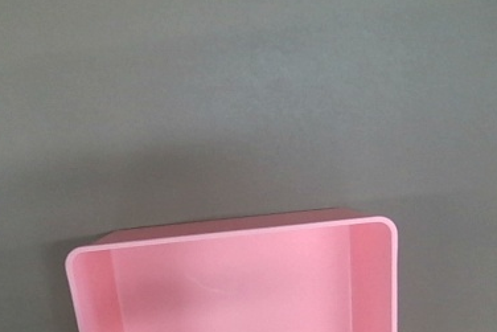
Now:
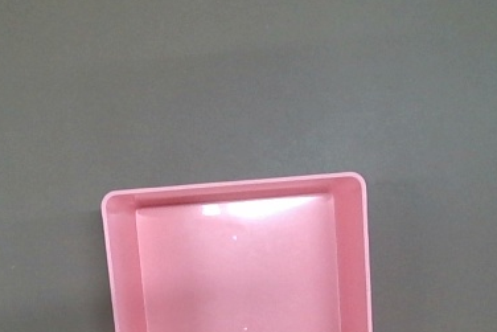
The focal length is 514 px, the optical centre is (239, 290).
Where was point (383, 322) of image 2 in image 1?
out of view
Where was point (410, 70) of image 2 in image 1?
[447, 58]
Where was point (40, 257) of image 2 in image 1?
out of view
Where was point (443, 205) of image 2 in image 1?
[476, 223]
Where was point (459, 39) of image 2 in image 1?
out of view
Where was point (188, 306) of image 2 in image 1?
out of view
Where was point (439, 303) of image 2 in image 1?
out of view
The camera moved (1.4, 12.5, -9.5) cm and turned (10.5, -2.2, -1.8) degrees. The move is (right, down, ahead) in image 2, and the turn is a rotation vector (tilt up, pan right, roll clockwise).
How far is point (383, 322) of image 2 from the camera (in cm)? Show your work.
Same point in image 1: out of view, so can't triangulate
Depth ≈ 58.1 cm
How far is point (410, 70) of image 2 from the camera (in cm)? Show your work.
Same point in image 1: (447, 58)
Lens distortion: small
Corrected for the turn = (447, 58) rotated by (-10.5, 2.2, 1.8) degrees = (462, 168)
Parallax in y = 168 − 70 = 98 px
Pixels from centre = 168 − 290 = -122 px
Depth = (focal length × move down − pixels from centre × move ahead) / parallax = (514 × 12.5 − (-122) × (-9.5)) / 98 = (6425 − 1159) / 98 = 5266 / 98 = 53.7 cm
